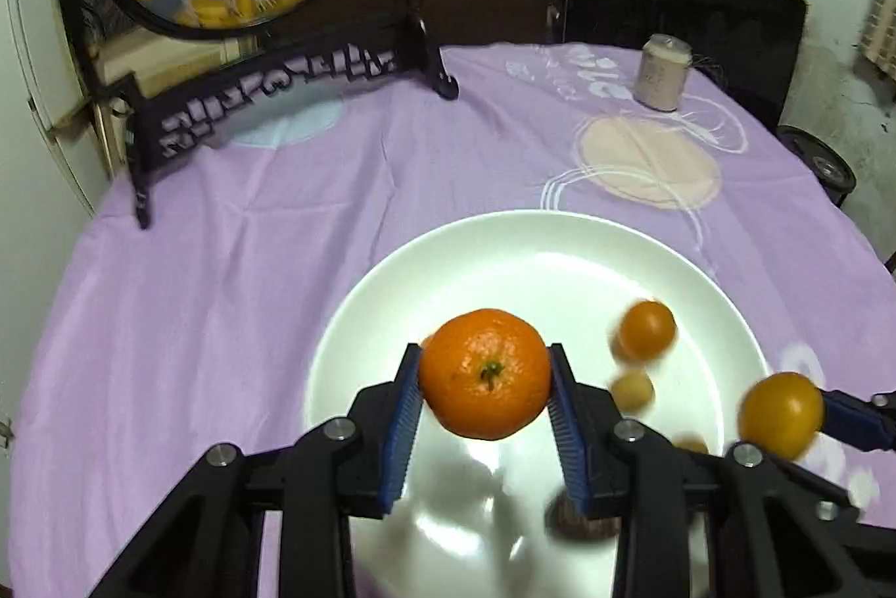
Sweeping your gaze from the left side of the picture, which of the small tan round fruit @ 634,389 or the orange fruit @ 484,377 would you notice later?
The small tan round fruit.
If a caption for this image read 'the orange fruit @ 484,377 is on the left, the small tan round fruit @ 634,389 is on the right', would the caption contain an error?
No.
